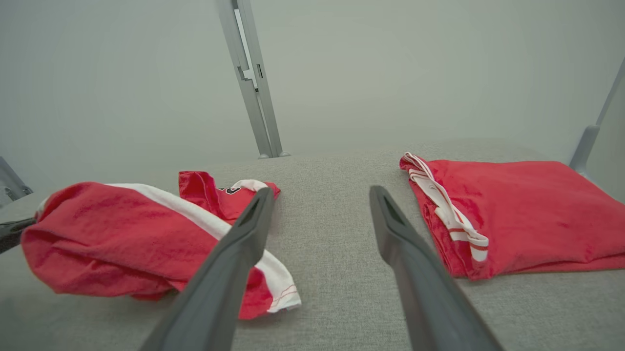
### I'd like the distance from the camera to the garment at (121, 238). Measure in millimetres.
172 mm

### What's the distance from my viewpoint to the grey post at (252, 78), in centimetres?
65.5 cm

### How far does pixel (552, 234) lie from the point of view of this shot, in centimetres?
20.0 cm

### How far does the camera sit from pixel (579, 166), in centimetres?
72.7 cm

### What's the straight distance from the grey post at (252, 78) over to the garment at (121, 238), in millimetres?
576 mm

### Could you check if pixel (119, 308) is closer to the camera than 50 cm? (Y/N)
Y

